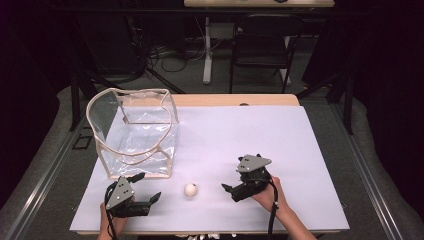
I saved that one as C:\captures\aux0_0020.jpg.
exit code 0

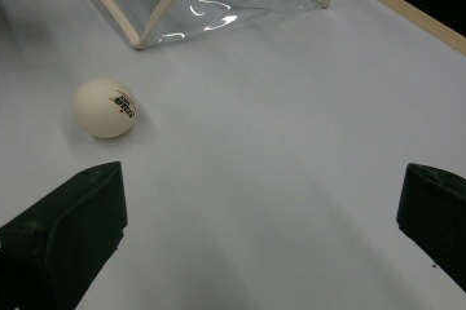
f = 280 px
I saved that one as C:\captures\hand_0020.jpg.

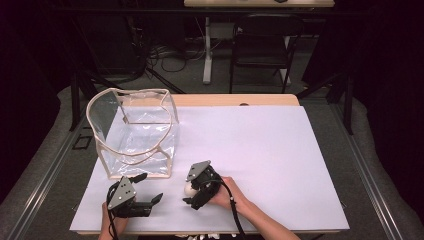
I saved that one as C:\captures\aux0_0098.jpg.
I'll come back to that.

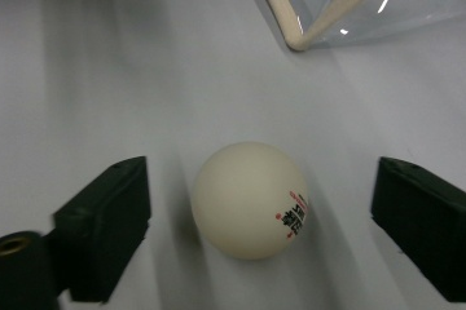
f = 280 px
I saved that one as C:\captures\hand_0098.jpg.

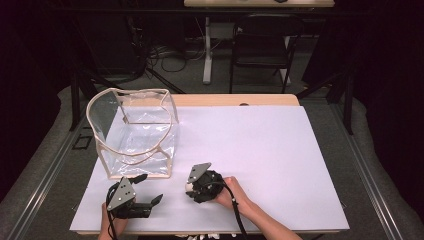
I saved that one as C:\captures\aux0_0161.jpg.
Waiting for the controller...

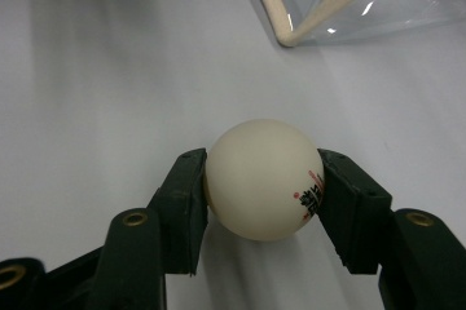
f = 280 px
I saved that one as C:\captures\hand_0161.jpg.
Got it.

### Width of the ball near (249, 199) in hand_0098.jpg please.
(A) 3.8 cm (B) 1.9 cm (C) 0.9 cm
(A) 3.8 cm

